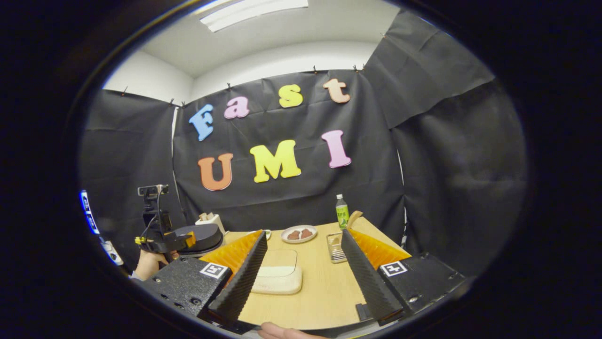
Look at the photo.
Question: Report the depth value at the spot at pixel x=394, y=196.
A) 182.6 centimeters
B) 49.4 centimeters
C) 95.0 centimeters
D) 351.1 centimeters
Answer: C

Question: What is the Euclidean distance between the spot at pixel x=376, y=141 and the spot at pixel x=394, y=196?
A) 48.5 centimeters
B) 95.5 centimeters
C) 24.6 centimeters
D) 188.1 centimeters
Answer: A

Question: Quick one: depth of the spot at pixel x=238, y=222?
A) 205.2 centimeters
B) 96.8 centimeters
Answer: B

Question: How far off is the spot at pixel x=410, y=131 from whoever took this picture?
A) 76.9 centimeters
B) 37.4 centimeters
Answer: A

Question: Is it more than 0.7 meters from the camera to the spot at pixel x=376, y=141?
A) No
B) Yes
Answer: B

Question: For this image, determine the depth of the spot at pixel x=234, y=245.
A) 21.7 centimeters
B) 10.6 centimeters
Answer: B

